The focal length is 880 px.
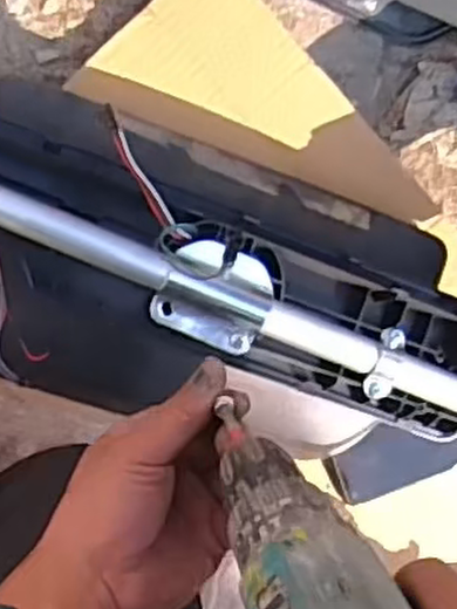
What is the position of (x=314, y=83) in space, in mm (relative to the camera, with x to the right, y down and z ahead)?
(65, -171, 701)

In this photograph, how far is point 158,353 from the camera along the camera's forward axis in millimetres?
600

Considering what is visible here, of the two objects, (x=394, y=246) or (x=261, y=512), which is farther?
(x=394, y=246)

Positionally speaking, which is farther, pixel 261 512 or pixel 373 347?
pixel 373 347

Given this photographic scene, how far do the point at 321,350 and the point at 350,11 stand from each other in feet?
1.031

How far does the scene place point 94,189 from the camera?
1.900 feet

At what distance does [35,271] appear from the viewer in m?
0.564

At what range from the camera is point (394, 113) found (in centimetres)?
76.6

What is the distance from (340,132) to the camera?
0.715 metres

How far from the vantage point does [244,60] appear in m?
0.696

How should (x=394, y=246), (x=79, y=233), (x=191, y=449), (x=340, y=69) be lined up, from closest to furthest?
(x=191, y=449), (x=79, y=233), (x=394, y=246), (x=340, y=69)

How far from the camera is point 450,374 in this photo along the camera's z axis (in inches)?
24.50

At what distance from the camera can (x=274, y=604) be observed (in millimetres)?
311

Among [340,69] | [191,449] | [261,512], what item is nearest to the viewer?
[261,512]

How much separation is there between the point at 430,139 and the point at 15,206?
15.28 inches

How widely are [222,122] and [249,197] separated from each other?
10.5cm

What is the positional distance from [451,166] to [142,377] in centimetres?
34.9

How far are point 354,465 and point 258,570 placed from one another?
420 mm

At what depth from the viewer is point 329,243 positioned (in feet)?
2.106

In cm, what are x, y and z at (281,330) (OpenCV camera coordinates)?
(3.4, 1.8, 59.0)

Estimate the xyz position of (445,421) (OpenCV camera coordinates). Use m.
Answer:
(0.153, 0.084, 0.642)

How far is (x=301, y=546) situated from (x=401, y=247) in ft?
1.299
